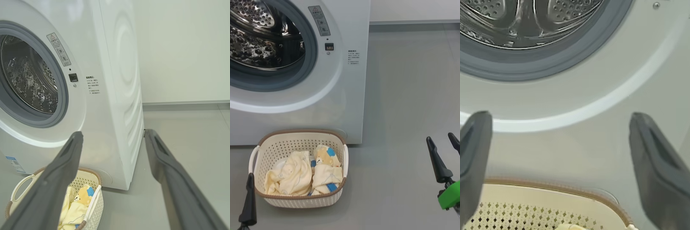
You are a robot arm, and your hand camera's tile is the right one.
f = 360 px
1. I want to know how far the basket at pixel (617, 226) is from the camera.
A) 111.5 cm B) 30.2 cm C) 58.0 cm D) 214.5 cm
C)
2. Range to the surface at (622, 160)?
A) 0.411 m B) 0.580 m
B)
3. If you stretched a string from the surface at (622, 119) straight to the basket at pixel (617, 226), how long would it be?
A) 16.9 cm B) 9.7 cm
A)
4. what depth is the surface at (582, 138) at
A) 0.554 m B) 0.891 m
A)
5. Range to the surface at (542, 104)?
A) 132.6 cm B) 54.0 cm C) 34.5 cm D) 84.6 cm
B)
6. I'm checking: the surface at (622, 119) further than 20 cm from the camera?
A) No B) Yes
B)
